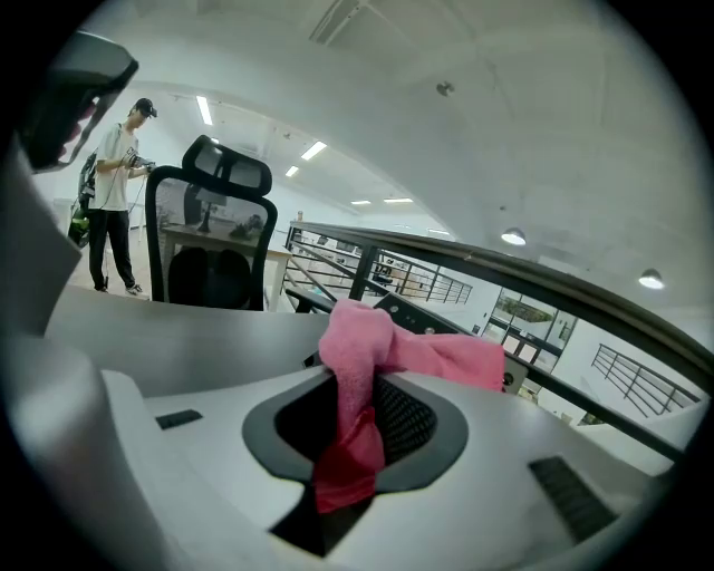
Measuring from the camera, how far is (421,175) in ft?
8.408

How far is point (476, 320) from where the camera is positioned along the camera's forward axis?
6.342m

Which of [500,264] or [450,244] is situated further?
[450,244]

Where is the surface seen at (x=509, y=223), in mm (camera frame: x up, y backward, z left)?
(1763, -3827, -4403)

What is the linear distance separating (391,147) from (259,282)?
2605mm

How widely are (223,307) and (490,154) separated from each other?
14.265 feet

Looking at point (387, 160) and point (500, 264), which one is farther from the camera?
point (387, 160)

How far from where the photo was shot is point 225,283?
572 millimetres

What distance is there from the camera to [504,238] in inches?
107.71

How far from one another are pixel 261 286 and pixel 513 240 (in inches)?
163.24

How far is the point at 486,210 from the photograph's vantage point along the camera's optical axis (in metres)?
3.899

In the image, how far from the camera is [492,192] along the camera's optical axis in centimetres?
317.8

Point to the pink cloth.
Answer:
(367, 367)

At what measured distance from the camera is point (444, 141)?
2336 mm

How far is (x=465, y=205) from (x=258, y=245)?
181.65 inches

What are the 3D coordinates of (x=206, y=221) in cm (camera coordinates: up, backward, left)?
(22.5, -46.6, 55.2)

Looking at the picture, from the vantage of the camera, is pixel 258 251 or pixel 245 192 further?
pixel 258 251

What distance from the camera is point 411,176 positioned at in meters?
2.485
